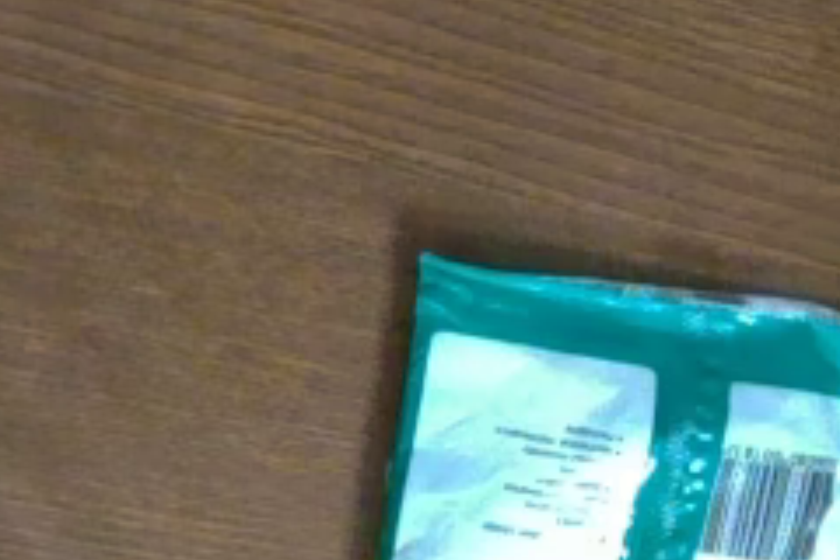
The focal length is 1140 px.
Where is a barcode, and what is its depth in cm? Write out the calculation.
Pixel: (775, 488)
Edge pixels: (759, 559), (780, 452)
Apparent size = sqrt((780 - 759)**2 + (559 - 452)**2) = 109 px
Physical size ~ 3.0 cm
Distance = focal length * physical size / apparent size = 1140 * 3.0 / 109 = 31.4 cm
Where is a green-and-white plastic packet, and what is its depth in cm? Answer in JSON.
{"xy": [649, 435], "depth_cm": 29.7}
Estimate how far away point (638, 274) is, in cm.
30.9
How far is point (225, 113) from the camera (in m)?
0.288
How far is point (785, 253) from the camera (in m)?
0.313
